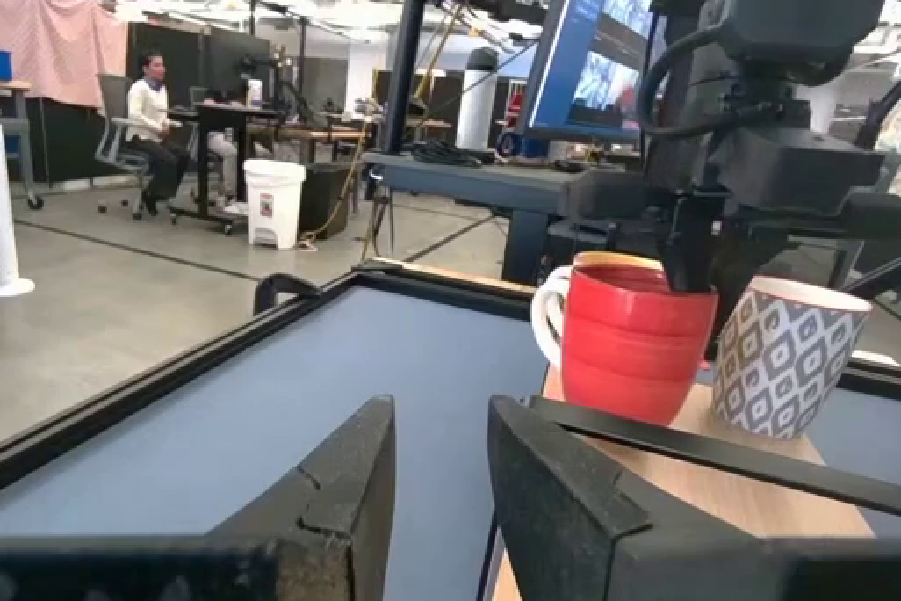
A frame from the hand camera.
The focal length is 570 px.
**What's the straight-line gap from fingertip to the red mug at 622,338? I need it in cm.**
27.4 cm

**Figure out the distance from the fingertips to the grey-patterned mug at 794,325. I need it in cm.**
38.5 cm

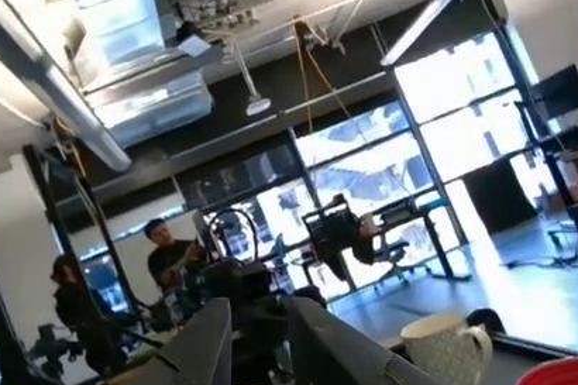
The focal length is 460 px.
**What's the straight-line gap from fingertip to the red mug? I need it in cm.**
39.7 cm

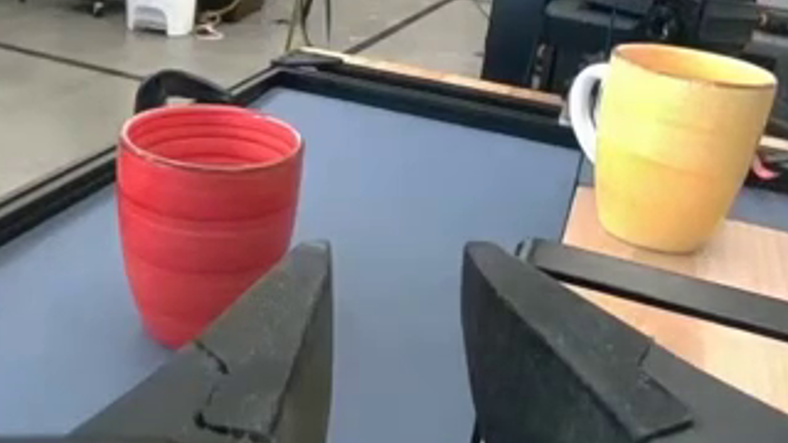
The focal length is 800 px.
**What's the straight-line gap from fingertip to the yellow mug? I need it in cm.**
36.1 cm

